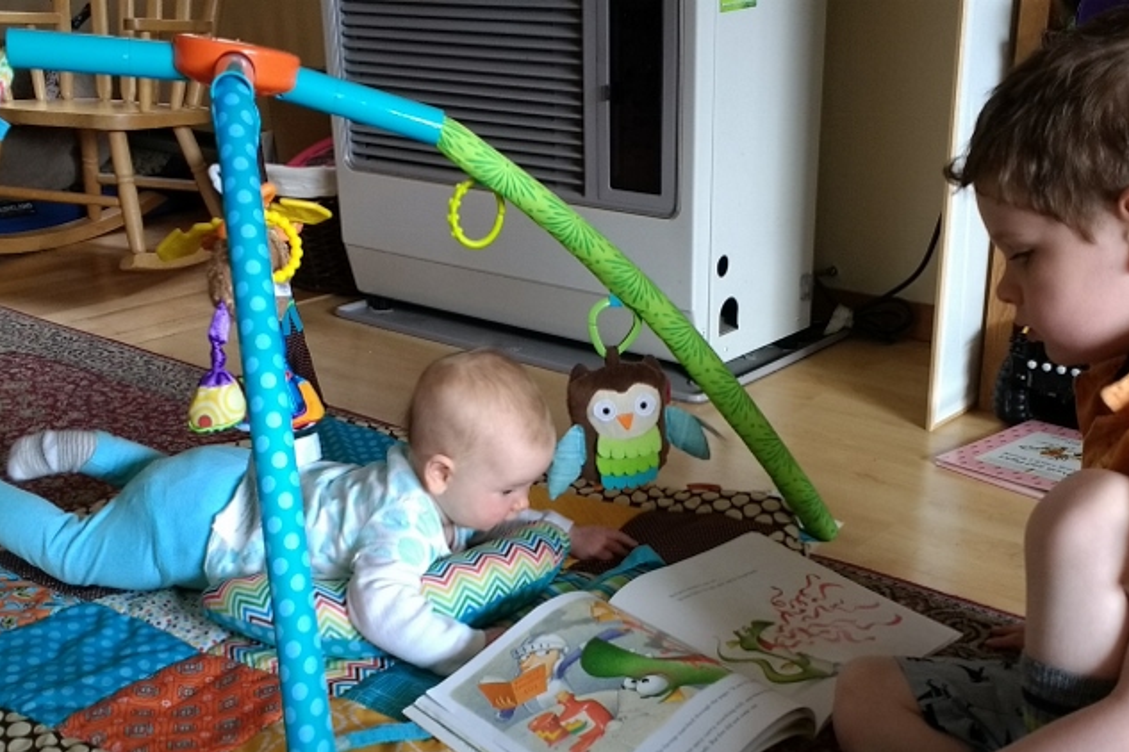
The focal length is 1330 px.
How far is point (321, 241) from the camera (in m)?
2.660
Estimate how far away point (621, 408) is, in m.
1.573
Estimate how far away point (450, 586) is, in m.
1.255
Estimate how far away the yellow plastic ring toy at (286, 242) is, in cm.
145.4
